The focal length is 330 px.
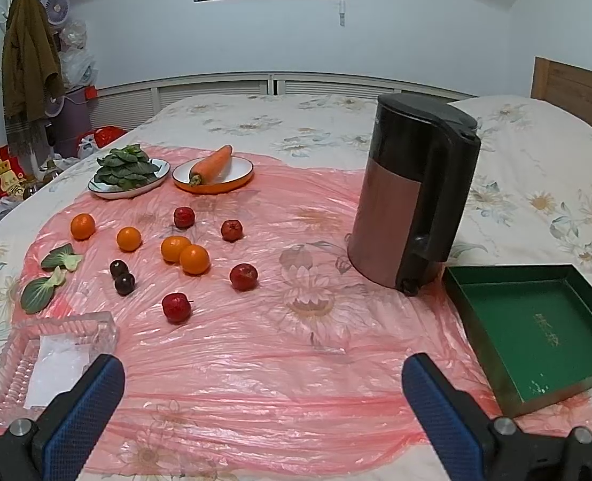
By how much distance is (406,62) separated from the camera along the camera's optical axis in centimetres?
182.6

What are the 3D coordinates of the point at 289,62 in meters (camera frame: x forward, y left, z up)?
(1.878, 0.016, 1.134)

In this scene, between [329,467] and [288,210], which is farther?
[288,210]

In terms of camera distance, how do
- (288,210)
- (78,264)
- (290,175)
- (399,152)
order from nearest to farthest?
(399,152)
(78,264)
(288,210)
(290,175)

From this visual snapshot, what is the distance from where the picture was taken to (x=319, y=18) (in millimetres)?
1707

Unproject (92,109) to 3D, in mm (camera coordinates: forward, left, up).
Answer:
(2000, 1505, 1022)

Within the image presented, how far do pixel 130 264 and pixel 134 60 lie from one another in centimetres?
208.1

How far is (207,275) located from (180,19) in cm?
205.6

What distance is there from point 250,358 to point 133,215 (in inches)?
14.53

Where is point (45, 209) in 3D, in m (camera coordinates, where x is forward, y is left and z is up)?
(0.570, 0.548, 0.077)

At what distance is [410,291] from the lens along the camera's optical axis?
1.373 feet

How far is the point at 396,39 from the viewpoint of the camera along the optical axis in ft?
5.72

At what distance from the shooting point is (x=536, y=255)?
484 millimetres

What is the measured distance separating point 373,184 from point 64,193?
67.7 centimetres

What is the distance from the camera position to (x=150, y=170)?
2.100ft

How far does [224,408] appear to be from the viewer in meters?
0.25

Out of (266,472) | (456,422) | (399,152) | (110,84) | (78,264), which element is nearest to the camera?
(456,422)

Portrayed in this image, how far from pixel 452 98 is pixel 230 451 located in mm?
2350

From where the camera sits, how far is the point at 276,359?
0.30 m

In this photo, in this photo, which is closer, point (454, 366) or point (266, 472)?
point (266, 472)

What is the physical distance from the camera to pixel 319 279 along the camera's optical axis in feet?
1.37

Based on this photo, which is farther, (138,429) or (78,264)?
(78,264)

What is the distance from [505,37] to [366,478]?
8.358 feet
